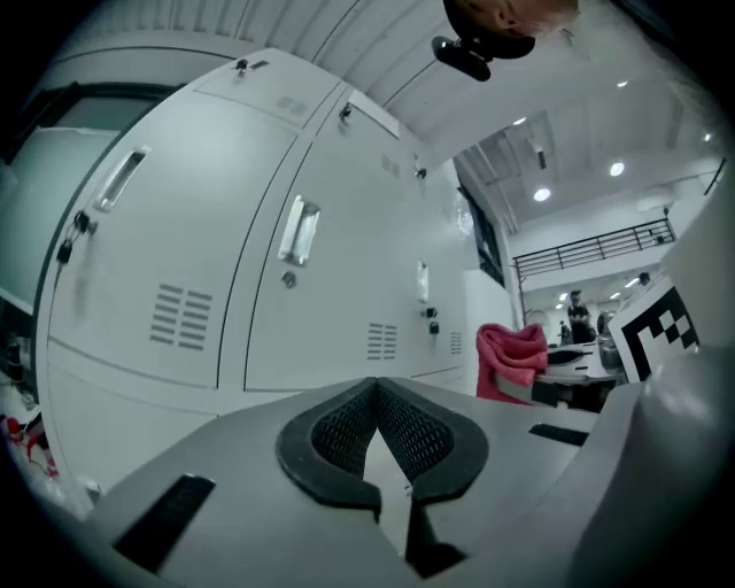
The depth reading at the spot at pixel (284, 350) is 8.0 inches.
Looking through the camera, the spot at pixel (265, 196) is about 8.3 inches away.
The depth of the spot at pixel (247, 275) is 7.4 inches.
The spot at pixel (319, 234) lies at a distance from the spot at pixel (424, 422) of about 10.5 inches.
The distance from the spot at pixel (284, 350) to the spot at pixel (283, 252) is 5.2 inches.
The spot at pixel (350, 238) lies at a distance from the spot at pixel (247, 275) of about 7.0 inches.
